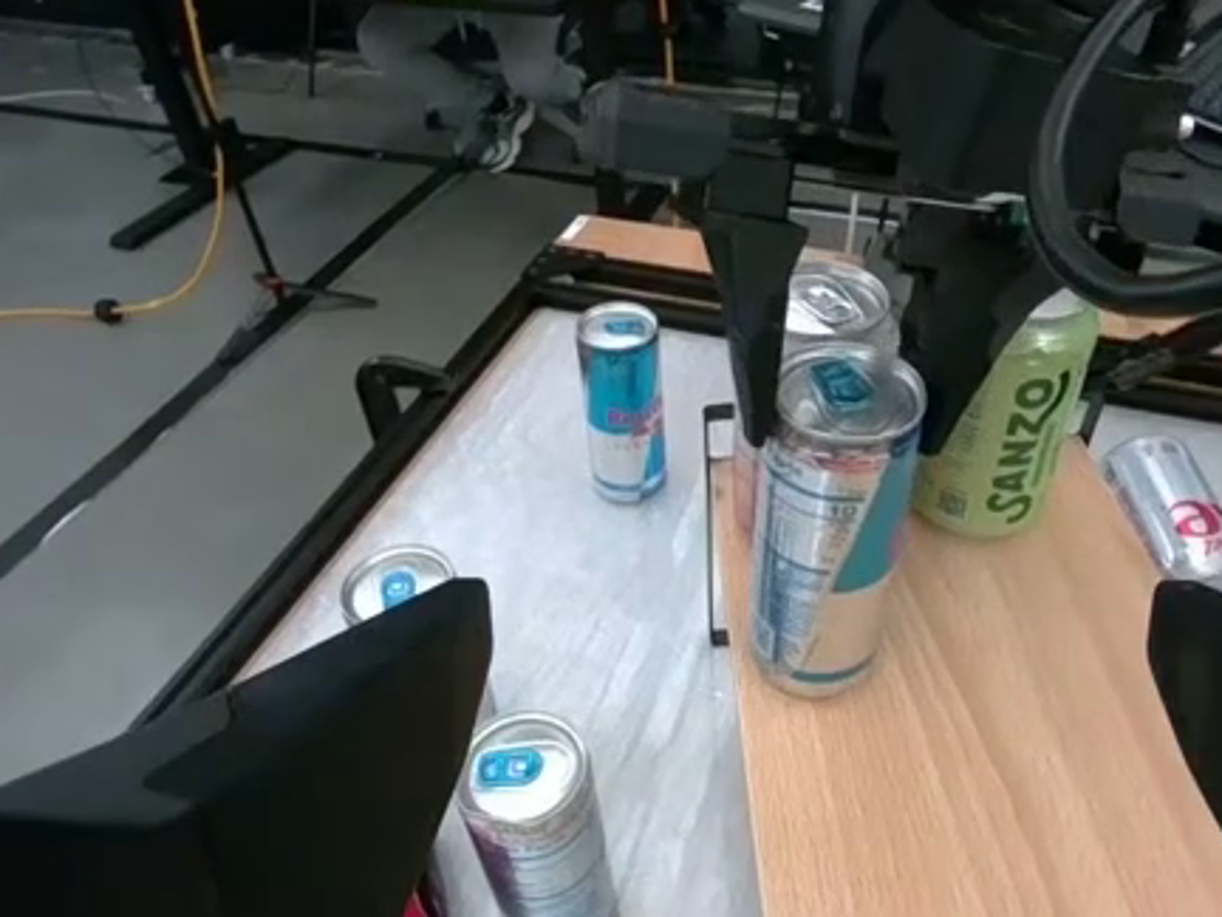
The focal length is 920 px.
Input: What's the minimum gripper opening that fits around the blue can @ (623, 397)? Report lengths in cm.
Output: About 4.8cm
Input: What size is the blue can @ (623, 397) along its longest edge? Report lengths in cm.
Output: About 14.0cm
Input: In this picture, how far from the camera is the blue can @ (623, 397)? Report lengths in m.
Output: About 0.589m
